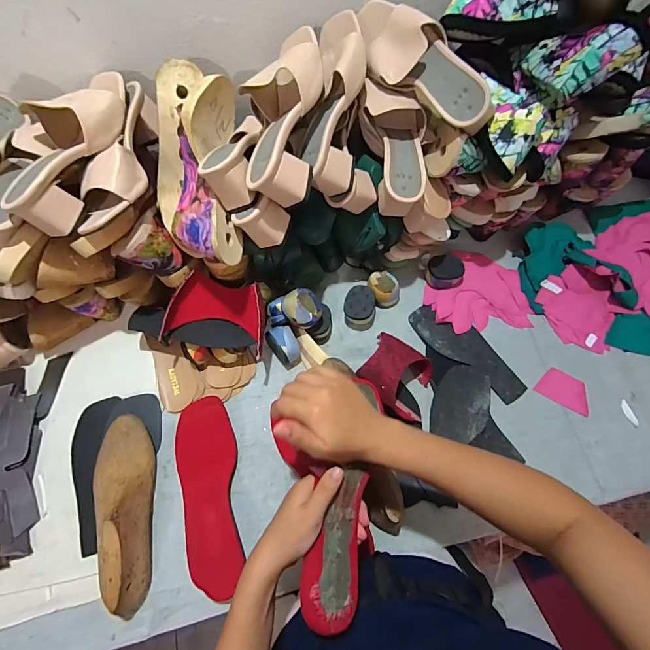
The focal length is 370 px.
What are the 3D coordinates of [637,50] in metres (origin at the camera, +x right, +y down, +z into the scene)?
(0.367, -0.324, 0.434)

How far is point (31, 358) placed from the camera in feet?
2.022

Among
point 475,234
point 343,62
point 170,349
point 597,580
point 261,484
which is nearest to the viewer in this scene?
point 597,580

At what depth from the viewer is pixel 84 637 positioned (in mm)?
458

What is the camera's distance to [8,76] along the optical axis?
0.491 meters

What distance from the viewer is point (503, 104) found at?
1.653 feet

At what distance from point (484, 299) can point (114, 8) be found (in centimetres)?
67.1

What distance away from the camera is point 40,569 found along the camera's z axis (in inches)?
19.45

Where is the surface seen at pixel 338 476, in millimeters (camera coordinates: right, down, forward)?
(13, 148, 361)

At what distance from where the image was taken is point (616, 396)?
58.8cm

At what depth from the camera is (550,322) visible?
63.4cm

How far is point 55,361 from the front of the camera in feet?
2.032

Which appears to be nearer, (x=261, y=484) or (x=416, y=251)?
(x=261, y=484)

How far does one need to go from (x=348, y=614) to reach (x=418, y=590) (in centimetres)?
9.1

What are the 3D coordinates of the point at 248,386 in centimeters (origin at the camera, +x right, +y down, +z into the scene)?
(-12.4, 10.0, 59.8)

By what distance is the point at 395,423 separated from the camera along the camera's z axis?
0.368 metres

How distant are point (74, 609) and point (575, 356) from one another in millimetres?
809

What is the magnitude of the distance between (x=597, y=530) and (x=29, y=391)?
2.480 ft

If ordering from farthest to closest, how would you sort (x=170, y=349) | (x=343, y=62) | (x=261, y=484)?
1. (x=170, y=349)
2. (x=261, y=484)
3. (x=343, y=62)

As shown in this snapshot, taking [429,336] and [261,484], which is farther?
[429,336]

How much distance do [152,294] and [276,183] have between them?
296mm

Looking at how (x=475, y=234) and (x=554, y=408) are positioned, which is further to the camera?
(x=475, y=234)

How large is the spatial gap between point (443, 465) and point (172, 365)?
0.445 meters
